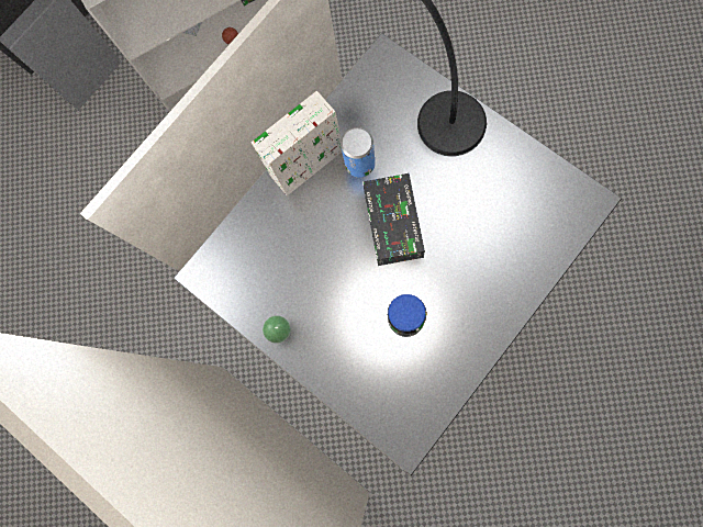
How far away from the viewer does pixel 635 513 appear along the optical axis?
2079 millimetres

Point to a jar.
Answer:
(406, 315)

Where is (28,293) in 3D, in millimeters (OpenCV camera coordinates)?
(-1189, 111, 2367)

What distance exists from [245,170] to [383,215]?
60.2cm

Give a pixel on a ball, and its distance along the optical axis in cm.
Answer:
(276,329), 128.8 cm

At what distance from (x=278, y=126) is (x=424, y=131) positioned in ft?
1.128

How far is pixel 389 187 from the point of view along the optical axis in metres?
1.324

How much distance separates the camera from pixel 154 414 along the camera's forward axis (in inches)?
47.06

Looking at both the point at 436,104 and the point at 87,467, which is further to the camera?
the point at 436,104

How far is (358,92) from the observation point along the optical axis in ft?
4.719

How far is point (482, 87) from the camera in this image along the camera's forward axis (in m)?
2.405

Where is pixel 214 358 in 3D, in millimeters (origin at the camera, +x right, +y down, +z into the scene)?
(-483, 335, 2272)

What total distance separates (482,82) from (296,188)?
4.217 ft

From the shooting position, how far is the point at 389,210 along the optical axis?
1.315m

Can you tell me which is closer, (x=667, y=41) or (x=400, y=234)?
(x=400, y=234)

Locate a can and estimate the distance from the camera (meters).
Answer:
[358, 152], 1.281 meters

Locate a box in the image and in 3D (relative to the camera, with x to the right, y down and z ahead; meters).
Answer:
[300, 143], at (-0.097, -0.229, 1.226)

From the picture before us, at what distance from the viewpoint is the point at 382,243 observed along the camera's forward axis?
1.302 metres

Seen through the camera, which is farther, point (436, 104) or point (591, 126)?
point (591, 126)

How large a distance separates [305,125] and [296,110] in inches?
1.46

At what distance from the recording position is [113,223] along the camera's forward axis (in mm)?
1383
